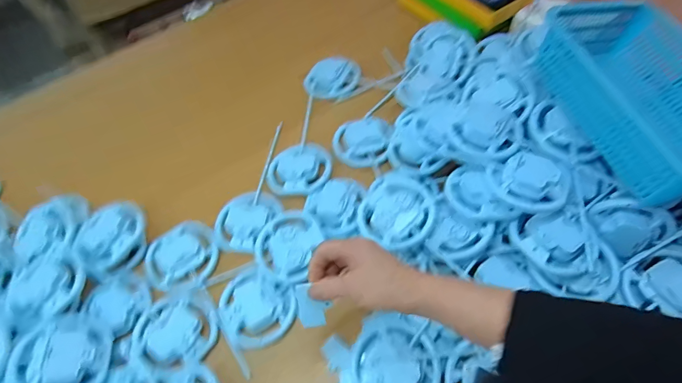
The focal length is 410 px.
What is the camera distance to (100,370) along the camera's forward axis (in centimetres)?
49.5

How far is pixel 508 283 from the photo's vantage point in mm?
513

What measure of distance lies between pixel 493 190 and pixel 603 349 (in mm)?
233

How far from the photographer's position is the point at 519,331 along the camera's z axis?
354mm

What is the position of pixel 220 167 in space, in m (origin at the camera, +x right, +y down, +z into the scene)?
(-0.252, -0.050, 0.853)

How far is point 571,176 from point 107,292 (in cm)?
64.2

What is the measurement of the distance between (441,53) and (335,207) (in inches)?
13.74

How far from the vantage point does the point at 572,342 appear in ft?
1.103

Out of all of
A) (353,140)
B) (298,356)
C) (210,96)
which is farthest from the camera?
(210,96)

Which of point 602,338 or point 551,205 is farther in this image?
point 551,205

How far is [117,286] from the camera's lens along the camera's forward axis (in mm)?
572

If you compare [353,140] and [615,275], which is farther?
[353,140]

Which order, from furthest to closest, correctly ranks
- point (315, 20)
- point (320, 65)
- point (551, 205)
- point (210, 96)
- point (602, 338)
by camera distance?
1. point (315, 20)
2. point (210, 96)
3. point (320, 65)
4. point (551, 205)
5. point (602, 338)

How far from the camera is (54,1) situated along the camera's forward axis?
115.2 centimetres

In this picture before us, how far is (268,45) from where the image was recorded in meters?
0.932

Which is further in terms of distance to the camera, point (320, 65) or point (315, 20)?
point (315, 20)

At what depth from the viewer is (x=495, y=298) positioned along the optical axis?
34.0cm

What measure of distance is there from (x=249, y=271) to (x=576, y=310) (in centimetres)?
40.1

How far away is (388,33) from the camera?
133.6 centimetres

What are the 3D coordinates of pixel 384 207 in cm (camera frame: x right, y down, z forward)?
(6.0, 2.3, 56.8)

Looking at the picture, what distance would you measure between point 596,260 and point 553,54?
267 millimetres

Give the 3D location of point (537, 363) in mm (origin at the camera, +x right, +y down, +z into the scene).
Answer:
(164, 144, 342)

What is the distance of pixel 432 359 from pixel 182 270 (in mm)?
364
